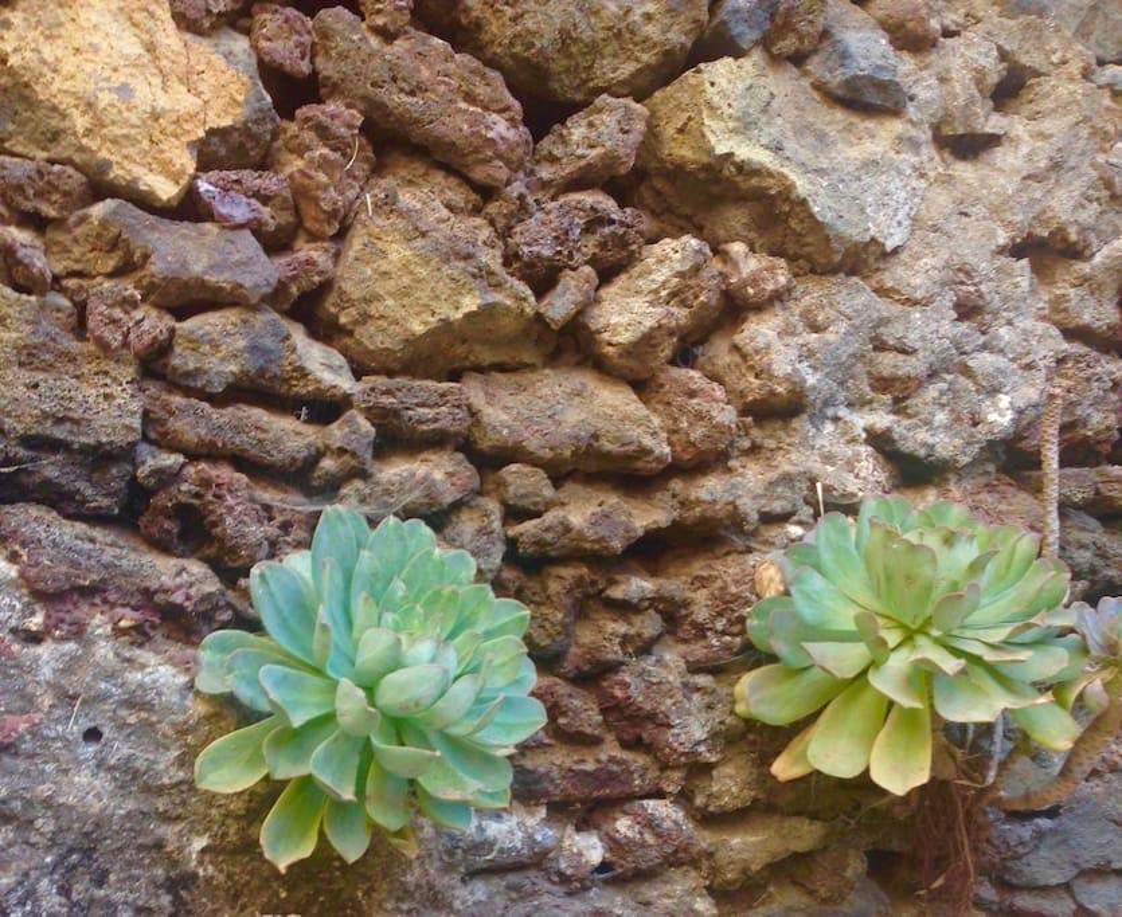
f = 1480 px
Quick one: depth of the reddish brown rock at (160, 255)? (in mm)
About 790 mm
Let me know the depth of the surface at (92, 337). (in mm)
About 775 mm
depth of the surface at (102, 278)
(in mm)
About 788 mm
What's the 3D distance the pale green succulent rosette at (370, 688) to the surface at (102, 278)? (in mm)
About 267 mm
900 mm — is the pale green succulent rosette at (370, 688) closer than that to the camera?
Yes
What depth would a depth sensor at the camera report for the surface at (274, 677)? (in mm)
About 689 mm
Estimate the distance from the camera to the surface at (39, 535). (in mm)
About 740 mm
